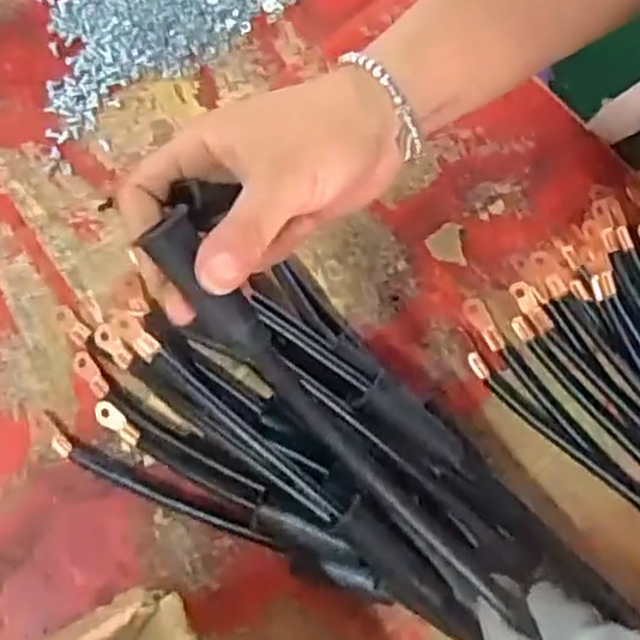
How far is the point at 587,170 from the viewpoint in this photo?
1.846ft

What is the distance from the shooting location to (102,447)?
507 millimetres

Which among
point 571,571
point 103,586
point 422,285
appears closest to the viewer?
point 571,571

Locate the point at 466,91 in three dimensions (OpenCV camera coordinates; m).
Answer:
(0.064, -0.101, 0.341)

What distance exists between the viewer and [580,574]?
450 millimetres

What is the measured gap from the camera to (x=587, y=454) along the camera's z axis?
0.50 meters

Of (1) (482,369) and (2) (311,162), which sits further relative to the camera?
(1) (482,369)

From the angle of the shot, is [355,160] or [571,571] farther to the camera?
[571,571]

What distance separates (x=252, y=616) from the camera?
48.6 cm

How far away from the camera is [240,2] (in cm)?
60.2

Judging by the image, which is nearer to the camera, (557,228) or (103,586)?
(103,586)

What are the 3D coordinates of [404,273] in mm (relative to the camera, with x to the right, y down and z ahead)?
(57, -34, 547)

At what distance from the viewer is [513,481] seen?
19.67 inches

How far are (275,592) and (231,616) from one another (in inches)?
1.06

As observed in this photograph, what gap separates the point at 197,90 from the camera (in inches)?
23.24

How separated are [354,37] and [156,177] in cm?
34.2

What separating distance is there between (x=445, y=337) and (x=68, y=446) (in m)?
0.24

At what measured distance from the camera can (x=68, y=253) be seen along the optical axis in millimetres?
550

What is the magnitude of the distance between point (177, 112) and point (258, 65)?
0.07m

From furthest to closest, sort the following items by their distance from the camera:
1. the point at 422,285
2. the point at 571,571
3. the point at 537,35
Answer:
the point at 422,285
the point at 571,571
the point at 537,35

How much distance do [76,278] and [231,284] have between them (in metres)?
0.29

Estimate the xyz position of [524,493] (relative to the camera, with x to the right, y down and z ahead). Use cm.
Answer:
(11.9, 9.7, 49.8)

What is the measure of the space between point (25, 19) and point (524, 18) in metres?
0.44
